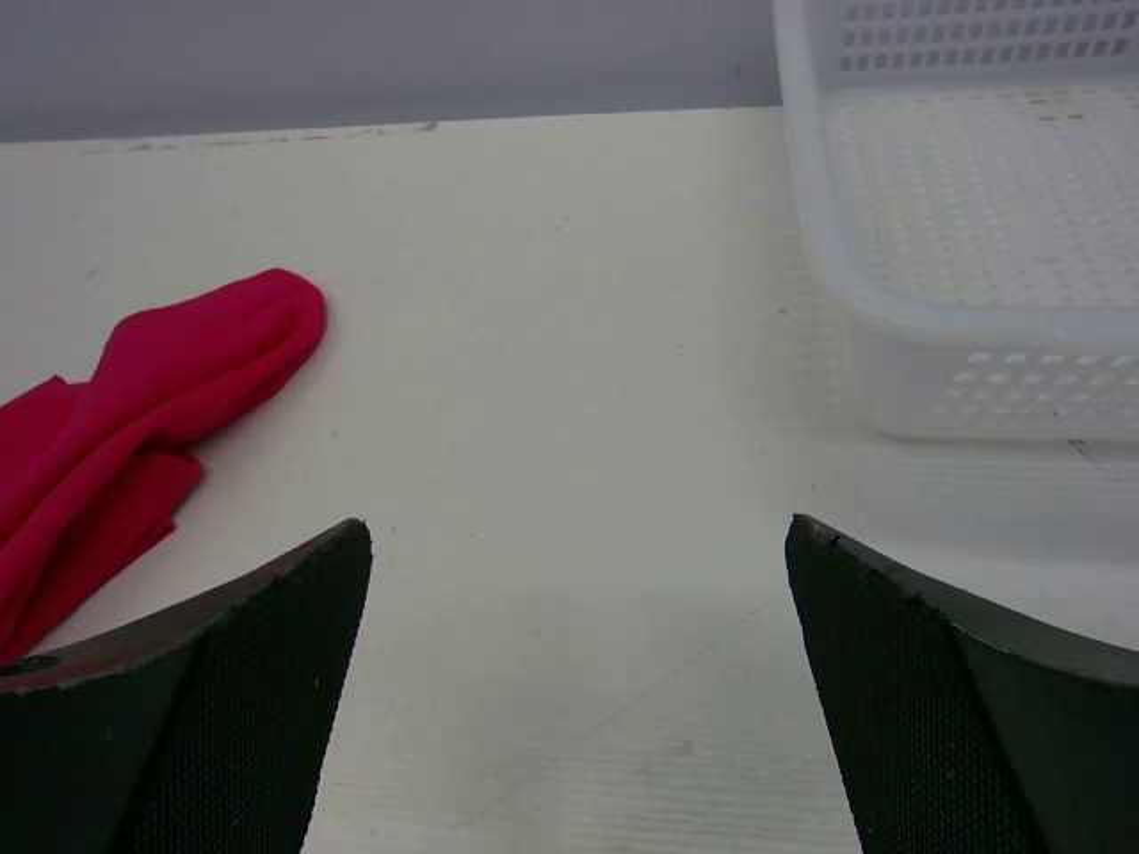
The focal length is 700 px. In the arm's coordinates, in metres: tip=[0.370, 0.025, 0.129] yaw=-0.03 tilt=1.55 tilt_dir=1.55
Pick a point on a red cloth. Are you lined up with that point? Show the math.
Red cloth: pixel (96, 467)
Where the gripper would land if lowered vertically: (628, 701)
Offset right in the image ~ -0.210 m
Offset up in the image ~ 0.087 m
Image right, in the arm's axes = (cos(yaw), sin(yaw)) = (cos(-0.03), sin(-0.03)) = (1.000, -0.030)
Image up, in the arm's axes = (-sin(yaw), cos(yaw)) = (0.030, 1.000)
Move = offset right * image right + offset up * image up = -0.210 * (1.000, -0.030) + 0.087 * (0.030, 1.000) = (-0.207, 0.093) m
Target = tip + move = (0.370, 0.025) + (-0.207, 0.093) = (0.163, 0.118) m
Distance to move = sqrt((-0.207)**2 + 0.093**2) = 0.227 m
Lined up (within 0.02 m)? 0.227 >= 0.02, so no
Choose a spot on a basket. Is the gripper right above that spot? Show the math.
Basket: pixel (963, 132)
Where the gripper would land if lowered vertically: (628, 701)
Offset right in the image ~ 0.211 m
Offset up in the image ~ 0.315 m
Image right, in the arm's axes = (cos(yaw), sin(yaw)) = (cos(-0.03), sin(-0.03)) = (1.000, -0.030)
Image up, in the arm's axes = (-sin(yaw), cos(yaw)) = (0.030, 1.000)
Move = offset right * image right + offset up * image up = 0.211 * (1.000, -0.030) + 0.315 * (0.030, 1.000) = (0.220, 0.309) m
Target = tip + move = (0.370, 0.025) + (0.220, 0.309) = (0.590, 0.334) m
Distance to move = sqrt(0.220**2 + 0.309**2) = 0.379 m
Lined up (within 0.02 m)? 0.379 >= 0.02, so no
